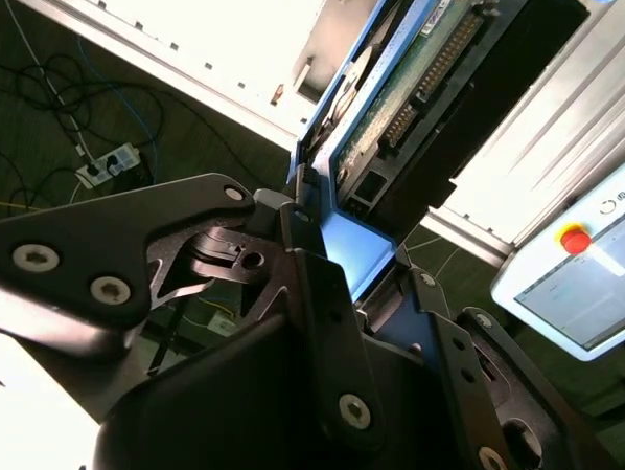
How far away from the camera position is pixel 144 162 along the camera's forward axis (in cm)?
139.4

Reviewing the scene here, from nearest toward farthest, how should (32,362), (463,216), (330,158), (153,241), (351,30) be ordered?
(32,362) → (153,241) → (330,158) → (351,30) → (463,216)

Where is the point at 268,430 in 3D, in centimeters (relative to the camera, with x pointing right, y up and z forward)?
(-0.7, -3.0, 6.4)

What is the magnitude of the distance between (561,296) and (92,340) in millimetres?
612

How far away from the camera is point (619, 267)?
52.5 centimetres

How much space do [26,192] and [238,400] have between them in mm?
1723

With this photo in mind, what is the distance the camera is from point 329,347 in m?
0.075

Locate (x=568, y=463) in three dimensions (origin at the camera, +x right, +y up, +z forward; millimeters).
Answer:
(54, -49, 87)

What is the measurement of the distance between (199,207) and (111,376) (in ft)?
0.141

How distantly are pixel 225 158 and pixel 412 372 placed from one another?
1.357 meters

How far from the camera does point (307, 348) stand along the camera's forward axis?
0.242 ft

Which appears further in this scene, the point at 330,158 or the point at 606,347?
the point at 606,347

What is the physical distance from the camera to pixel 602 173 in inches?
19.49

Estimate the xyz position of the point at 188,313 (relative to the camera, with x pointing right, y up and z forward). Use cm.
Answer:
(-51.5, -32.6, 170.5)

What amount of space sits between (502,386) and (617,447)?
8.609ft

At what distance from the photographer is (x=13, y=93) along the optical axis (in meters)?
1.283

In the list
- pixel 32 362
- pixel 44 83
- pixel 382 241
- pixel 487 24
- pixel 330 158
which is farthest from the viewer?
pixel 44 83

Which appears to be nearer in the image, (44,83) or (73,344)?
(73,344)

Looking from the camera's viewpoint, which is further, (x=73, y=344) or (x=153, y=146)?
(x=153, y=146)

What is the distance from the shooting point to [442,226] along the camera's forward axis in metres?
0.542

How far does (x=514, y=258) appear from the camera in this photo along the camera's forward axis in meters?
0.528

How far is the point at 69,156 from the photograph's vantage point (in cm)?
138.1
